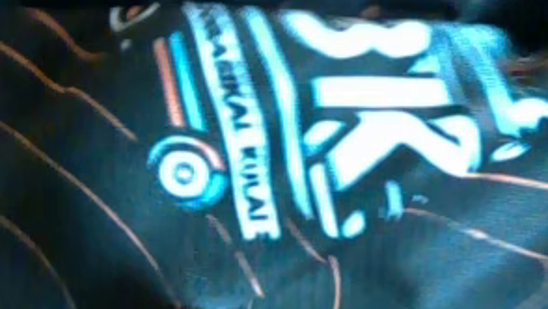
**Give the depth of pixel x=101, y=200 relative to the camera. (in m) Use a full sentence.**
Relative to the camera, pixel x=101, y=200 sits at a depth of 0.089 m.

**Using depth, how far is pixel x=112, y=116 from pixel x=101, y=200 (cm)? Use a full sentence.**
Taking depth into account, pixel x=112, y=116 and pixel x=101, y=200 are 1.2 cm apart.

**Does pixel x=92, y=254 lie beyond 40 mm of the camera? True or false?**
True

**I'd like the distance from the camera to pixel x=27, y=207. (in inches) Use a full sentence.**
Relative to the camera, pixel x=27, y=207 sits at a depth of 3.6 in.

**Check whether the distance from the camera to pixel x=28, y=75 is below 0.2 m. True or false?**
True

